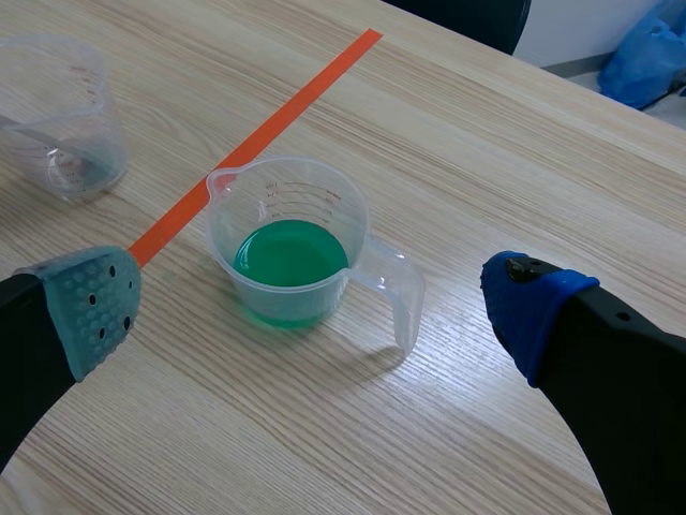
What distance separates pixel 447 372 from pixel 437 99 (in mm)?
279

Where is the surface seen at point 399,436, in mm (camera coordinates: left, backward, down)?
(-31, -259, 112)

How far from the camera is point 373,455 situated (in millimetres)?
252

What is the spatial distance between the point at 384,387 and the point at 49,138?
26.6 centimetres

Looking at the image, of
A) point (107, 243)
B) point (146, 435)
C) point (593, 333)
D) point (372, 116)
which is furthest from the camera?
point (372, 116)

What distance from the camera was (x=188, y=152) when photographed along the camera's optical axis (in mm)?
360

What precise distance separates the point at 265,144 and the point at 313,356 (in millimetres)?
197

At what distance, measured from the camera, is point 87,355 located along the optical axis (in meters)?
0.092

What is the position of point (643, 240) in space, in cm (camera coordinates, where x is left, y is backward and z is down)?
(-25.4, -35.8, -1.2)

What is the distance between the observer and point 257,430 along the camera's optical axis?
252mm

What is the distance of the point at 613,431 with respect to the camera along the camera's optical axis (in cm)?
7.3

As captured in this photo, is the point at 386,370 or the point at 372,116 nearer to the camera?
the point at 386,370

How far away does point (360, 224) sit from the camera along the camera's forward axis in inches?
9.79

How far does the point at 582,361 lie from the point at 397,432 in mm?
201

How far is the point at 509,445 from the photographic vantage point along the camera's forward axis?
10.31 inches

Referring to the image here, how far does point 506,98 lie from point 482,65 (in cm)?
5.4

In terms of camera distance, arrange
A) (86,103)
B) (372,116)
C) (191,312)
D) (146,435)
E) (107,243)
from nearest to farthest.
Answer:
(146,435) < (191,312) < (107,243) < (86,103) < (372,116)

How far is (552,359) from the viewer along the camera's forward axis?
9.0 centimetres

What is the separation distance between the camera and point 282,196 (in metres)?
0.276

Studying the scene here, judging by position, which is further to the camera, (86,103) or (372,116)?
(372,116)

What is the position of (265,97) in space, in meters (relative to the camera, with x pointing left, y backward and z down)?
(0.081, -0.404, -0.153)

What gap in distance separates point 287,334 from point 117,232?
0.153 metres
